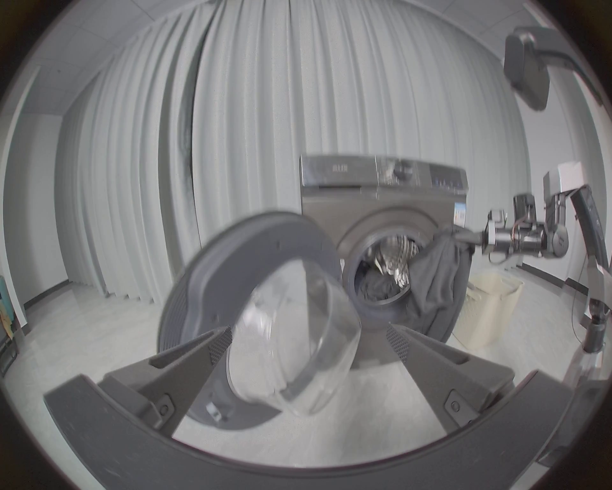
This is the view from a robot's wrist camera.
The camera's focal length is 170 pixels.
From where the camera stands, is the surface at (326,231) or the surface at (295,228) closer? Format: JSON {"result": "surface at (295,228)"}
Does this frame include the door? Format: JSON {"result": true}
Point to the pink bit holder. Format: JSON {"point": null}
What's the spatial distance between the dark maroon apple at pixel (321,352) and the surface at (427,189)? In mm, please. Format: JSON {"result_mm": null}
